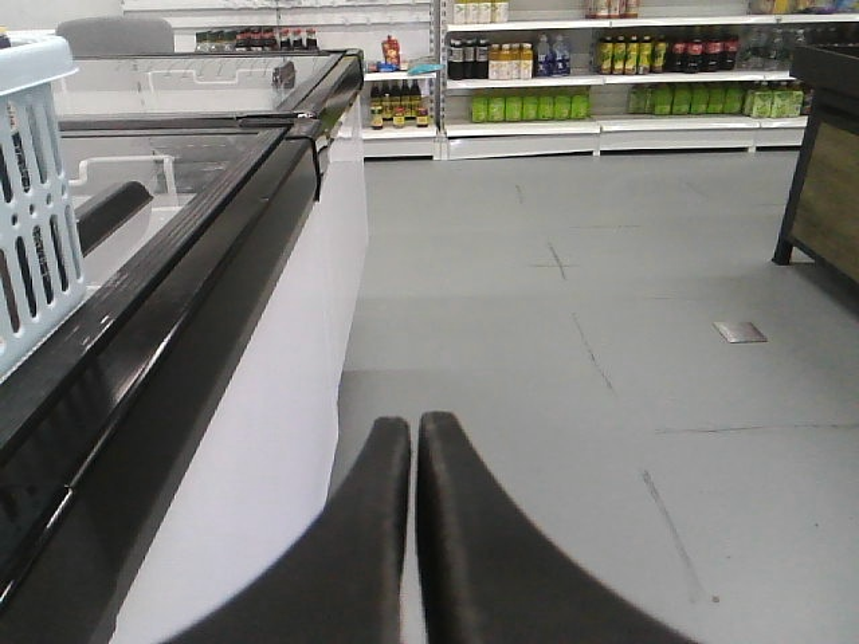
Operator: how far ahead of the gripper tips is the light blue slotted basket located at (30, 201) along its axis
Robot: About 23.9 cm, forward only.
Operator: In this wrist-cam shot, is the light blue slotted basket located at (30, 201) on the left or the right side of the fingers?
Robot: That's left.
